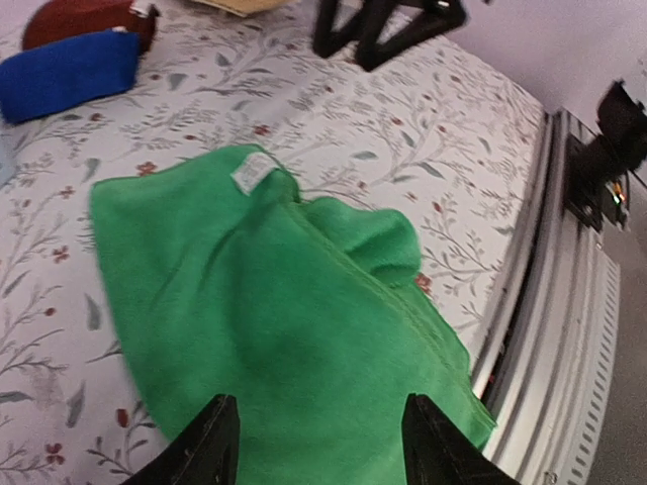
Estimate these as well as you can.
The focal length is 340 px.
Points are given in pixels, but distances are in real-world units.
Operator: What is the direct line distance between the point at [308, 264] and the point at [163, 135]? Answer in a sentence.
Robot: The Euclidean distance from the point at [308, 264] to the point at [163, 135] measures 0.185 metres.
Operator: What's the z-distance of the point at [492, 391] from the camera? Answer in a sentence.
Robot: The distance between the lens and the point at [492, 391] is 0.221 metres.
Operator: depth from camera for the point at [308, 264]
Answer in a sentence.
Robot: The camera sees the point at [308, 264] at a depth of 0.173 metres.
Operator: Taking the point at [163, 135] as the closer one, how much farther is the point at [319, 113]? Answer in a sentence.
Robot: The distance from the camera to the point at [319, 113] exceeds that to the point at [163, 135] by 0.054 metres.
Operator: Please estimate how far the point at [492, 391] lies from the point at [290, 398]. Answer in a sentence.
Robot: Measured in 3D, the distance from the point at [492, 391] to the point at [290, 398] is 0.159 metres.
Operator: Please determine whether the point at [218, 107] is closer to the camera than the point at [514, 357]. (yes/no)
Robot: no
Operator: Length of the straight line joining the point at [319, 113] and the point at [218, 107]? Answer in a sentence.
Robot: The direct distance between the point at [319, 113] and the point at [218, 107] works out to 0.096 metres.
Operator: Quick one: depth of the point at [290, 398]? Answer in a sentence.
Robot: The estimated depth of the point at [290, 398] from the camera is 0.167 metres.
